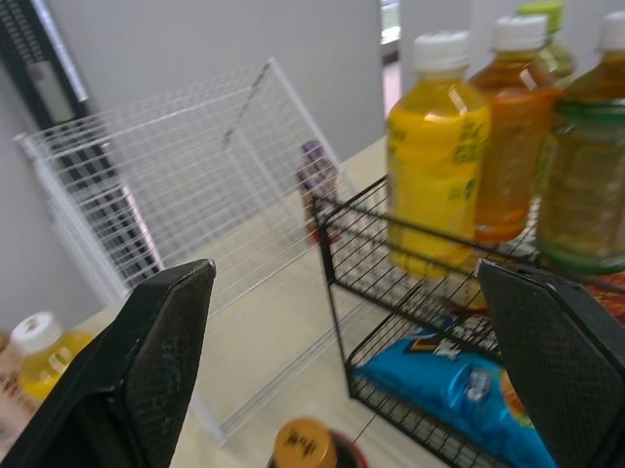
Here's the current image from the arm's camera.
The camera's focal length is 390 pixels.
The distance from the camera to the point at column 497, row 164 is 0.258 m.
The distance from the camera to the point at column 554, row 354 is 0.071 m.
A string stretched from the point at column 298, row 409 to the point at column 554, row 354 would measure 0.337 m.
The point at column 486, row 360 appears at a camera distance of 0.284 m.
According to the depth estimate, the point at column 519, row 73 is 0.238 m from the camera.
